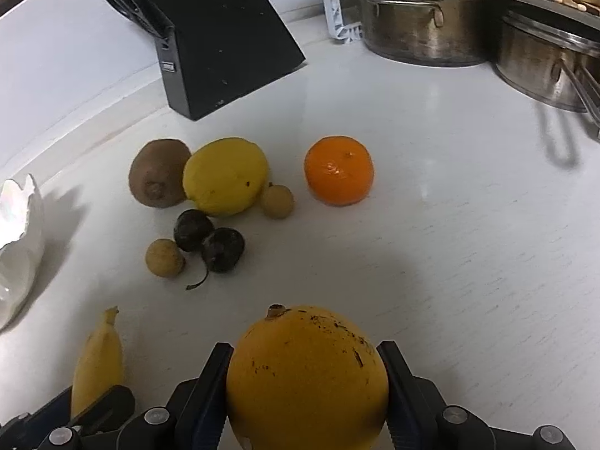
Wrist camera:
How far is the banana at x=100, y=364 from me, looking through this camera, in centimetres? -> 15.5 cm
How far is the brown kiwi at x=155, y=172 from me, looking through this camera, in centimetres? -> 23.8 cm
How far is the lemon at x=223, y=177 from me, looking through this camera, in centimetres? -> 21.1 cm
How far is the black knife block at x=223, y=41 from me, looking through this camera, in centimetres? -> 31.2 cm
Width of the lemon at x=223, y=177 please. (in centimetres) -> 5.9 cm
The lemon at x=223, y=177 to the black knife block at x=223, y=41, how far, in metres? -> 0.215 m
